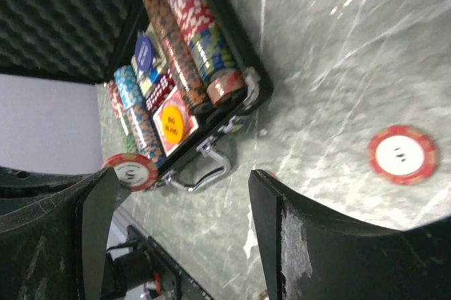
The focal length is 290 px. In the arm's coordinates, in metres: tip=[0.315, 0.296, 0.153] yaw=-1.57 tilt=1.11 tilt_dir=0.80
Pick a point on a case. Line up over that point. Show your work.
Case: pixel (52, 30)
Going straight down, the gripper lands at: (335, 143)
Offset right in the picture: about -0.346 m
Offset up in the picture: about 0.120 m
Picture right, in the arm's axes = (cos(yaw), sin(yaw)) = (cos(-1.57), sin(-1.57)) = (0.001, -1.000)
Picture up, in the arm's axes = (-sin(yaw), cos(yaw)) = (1.000, 0.001)
Move = offset right * picture right + offset up * picture up = -0.346 * (0.001, -1.000) + 0.120 * (1.000, 0.001) = (0.120, 0.346) m
Target = tip + move = (0.315, 0.296) + (0.120, 0.346) = (0.435, 0.642) m
Distance to move = sqrt(0.120^2 + 0.346^2) = 0.366 m
Already lined up (within 0.02 m)? 0.366 >= 0.02, so no
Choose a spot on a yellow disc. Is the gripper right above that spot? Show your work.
Yellow disc: pixel (171, 117)
Going straight down, the gripper lands at: (335, 143)
Offset right in the picture: about -0.189 m
Offset up in the picture: about 0.005 m
Picture right, in the arm's axes = (cos(yaw), sin(yaw)) = (cos(-1.57), sin(-1.57)) = (0.001, -1.000)
Picture up, in the arm's axes = (-sin(yaw), cos(yaw)) = (1.000, 0.001)
Move = offset right * picture right + offset up * picture up = -0.189 * (0.001, -1.000) + 0.005 * (1.000, 0.001) = (0.005, 0.189) m
Target = tip + move = (0.315, 0.296) + (0.005, 0.189) = (0.320, 0.485) m
Distance to move = sqrt(0.005^2 + 0.189^2) = 0.189 m
Lined up (within 0.02 m)? 0.189 >= 0.02, so no
